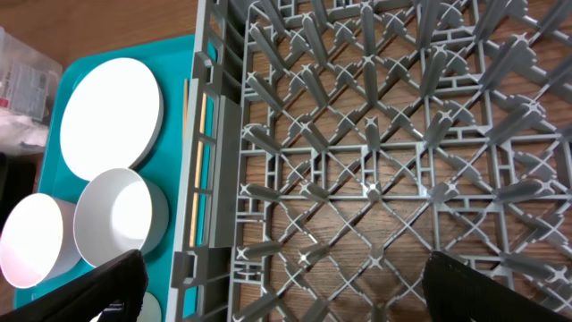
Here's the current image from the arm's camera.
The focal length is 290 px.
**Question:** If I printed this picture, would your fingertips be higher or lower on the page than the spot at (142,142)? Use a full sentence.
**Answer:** In the picture, the fingertips appear lower than the spot at (142,142).

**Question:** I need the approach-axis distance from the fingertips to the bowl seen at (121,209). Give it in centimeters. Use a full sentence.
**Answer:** To be level with the bowl seen at (121,209), the gripper must still advance 25.4 centimeters.

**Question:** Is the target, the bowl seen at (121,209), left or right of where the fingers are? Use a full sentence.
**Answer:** Aligning the TCP with the bowl seen at (121,209) requires a shift to the left.

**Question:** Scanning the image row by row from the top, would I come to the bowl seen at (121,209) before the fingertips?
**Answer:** Yes.

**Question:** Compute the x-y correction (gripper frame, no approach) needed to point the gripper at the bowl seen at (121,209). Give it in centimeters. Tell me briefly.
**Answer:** You'd move 22.1 centimeters to the left and 15.3 centimeters down.

